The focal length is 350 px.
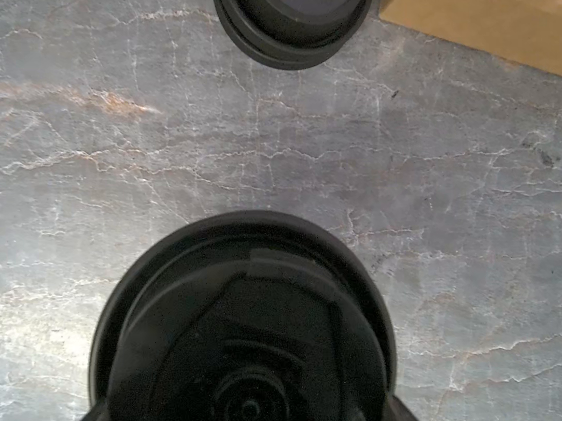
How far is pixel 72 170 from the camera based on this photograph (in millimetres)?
188

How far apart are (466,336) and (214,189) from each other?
18.4 cm

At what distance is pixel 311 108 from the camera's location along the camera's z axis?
213mm

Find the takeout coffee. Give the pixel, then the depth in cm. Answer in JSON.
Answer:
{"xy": [243, 376], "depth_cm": 8.2}

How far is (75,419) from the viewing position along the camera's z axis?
19.2 centimetres

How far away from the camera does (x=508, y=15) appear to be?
19.7cm

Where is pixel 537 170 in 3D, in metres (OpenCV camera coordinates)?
(0.163, -0.024, 0.243)

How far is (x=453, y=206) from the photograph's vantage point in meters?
0.233

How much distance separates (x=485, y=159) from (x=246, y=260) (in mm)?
209

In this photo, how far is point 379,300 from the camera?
102 mm

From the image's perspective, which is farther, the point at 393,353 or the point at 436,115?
the point at 436,115

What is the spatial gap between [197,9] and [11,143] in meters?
0.127

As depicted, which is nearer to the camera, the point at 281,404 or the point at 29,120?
the point at 281,404

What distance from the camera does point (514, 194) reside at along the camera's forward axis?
9.48 inches

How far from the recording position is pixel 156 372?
8.1cm

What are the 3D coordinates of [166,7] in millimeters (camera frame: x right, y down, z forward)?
(-66, -108, 195)

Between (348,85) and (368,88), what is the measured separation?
13 millimetres

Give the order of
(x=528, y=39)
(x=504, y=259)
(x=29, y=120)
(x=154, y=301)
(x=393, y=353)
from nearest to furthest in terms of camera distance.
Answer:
(x=154, y=301) < (x=393, y=353) < (x=29, y=120) < (x=528, y=39) < (x=504, y=259)
